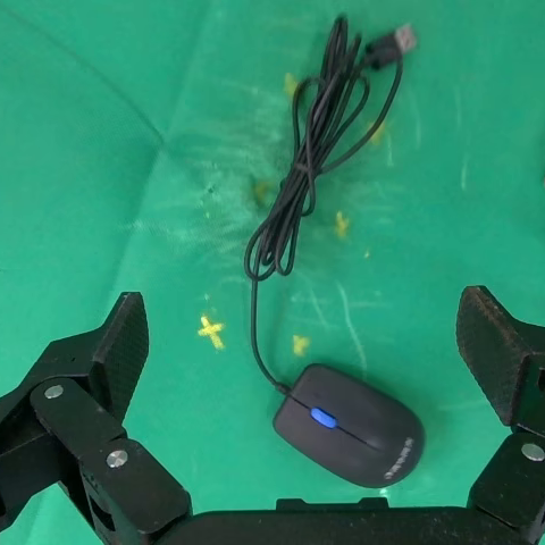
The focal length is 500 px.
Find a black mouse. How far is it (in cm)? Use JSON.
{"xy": [349, 424], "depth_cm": 28.9}
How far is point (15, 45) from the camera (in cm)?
22.0
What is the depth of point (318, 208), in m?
0.282
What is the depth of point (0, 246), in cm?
23.4
